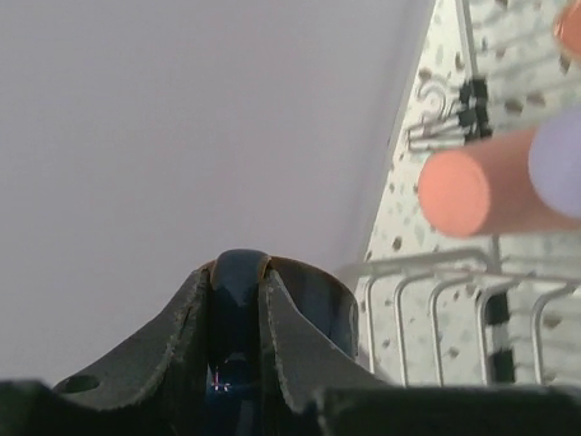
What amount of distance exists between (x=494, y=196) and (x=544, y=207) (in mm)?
44

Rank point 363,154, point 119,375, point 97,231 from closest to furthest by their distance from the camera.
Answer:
point 119,375
point 97,231
point 363,154

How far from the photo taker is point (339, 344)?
0.525 feet

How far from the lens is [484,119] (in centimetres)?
44.1

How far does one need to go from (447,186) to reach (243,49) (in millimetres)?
257

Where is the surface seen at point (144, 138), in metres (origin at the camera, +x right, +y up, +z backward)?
(-0.144, 0.078, -0.479)

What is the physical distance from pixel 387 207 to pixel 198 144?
0.863 ft

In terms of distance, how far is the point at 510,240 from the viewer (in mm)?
501

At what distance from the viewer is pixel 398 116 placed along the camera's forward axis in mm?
613

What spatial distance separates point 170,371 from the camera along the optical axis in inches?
3.08

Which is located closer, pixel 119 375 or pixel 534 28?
pixel 119 375

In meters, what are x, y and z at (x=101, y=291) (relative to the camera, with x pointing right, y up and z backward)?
(-0.209, -0.081, -0.542)

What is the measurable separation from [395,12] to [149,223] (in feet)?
1.19

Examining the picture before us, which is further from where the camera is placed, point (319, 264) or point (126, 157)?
point (319, 264)

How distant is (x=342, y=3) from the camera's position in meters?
0.52

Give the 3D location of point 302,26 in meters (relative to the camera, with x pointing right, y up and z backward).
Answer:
(0.012, 0.199, -0.507)

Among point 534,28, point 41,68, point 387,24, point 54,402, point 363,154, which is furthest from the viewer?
point 363,154

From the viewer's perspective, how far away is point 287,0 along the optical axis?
48.4 centimetres

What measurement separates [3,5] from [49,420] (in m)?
0.43

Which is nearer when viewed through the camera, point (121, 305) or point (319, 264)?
point (121, 305)

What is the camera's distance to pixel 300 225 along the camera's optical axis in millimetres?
646

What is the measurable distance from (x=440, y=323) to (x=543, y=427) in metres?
0.59

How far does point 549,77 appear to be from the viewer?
0.45 m
